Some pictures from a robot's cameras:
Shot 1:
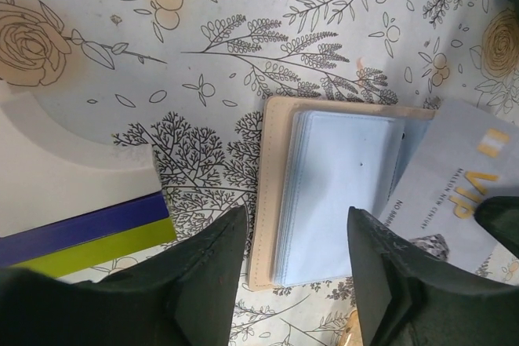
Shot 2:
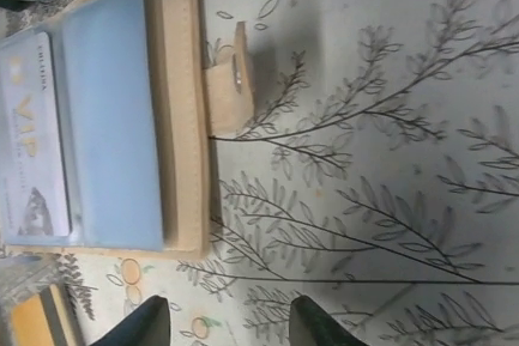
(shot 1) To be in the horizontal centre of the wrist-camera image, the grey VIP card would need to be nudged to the left.
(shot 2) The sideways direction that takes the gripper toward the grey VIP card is left.
